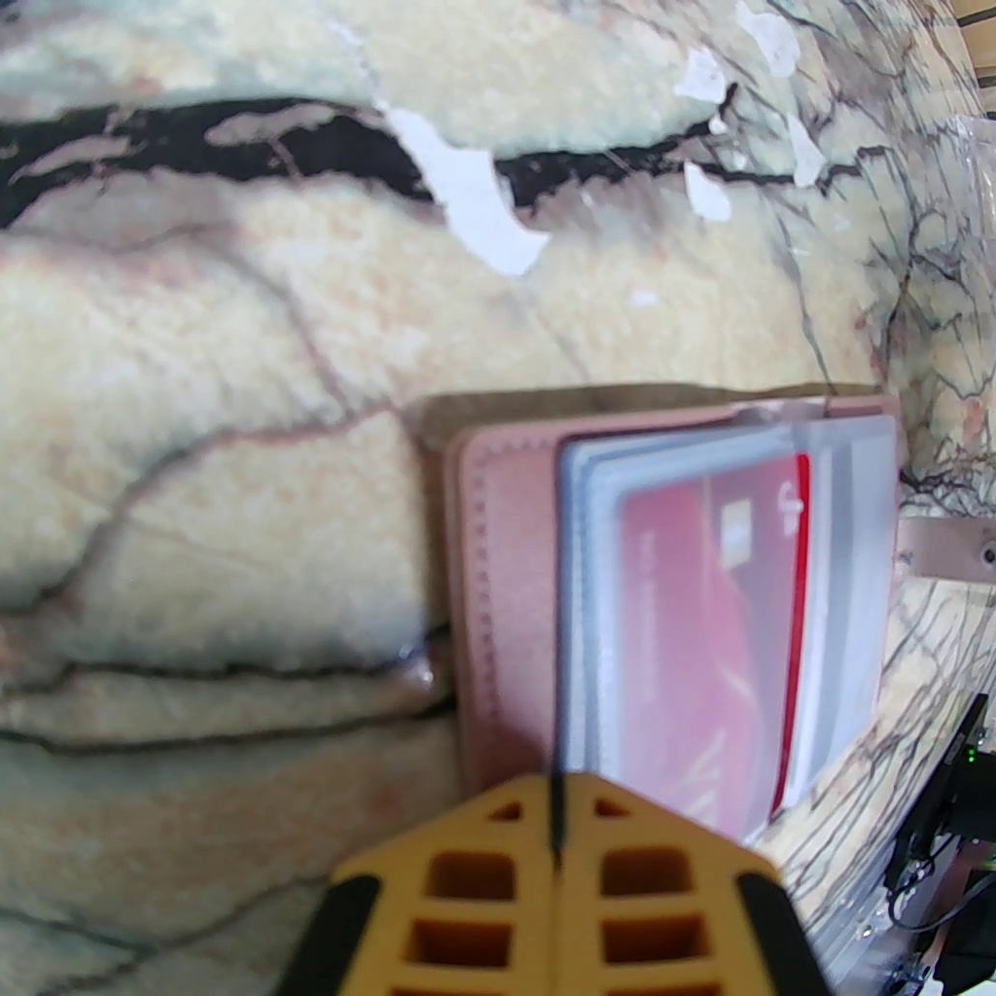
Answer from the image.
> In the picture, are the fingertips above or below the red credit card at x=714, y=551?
below
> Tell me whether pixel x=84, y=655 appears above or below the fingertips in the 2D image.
above
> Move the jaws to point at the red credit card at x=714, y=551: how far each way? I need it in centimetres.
right by 3.2; up by 2.4
